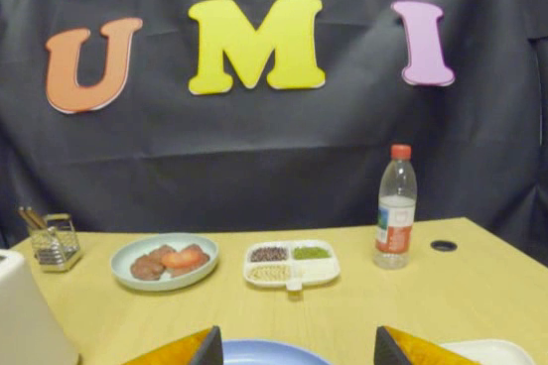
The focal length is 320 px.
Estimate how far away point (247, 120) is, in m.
0.766
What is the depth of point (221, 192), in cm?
79.1
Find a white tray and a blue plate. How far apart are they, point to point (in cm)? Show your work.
White tray: pixel (304, 272), depth ≈ 49.8 cm
Blue plate: pixel (250, 356), depth ≈ 29.5 cm
Offset in the image plane ≈ 7.7 cm
Depth offset = 49.8 - 29.5 = 20.3 cm
Total distance = √(offset in the image plane² + depth offset²) = √(7.7² + 20.3²) = 21.7 cm
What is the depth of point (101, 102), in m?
0.685
